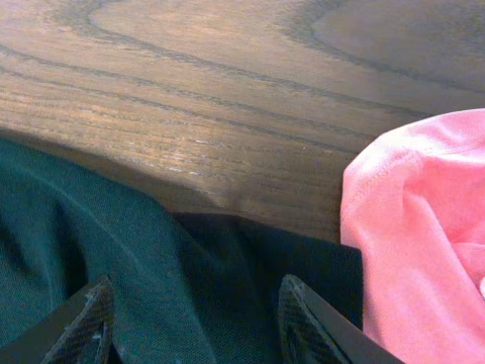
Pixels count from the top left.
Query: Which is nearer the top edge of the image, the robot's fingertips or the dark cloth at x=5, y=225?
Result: The dark cloth at x=5, y=225 is nearer the top of the image than the robot's fingertips.
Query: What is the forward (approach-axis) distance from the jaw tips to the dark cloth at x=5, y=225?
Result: About 68 millimeters along the axis.
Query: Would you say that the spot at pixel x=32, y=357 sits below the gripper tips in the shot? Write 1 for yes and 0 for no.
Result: 1.
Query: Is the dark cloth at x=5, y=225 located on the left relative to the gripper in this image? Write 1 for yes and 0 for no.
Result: 1
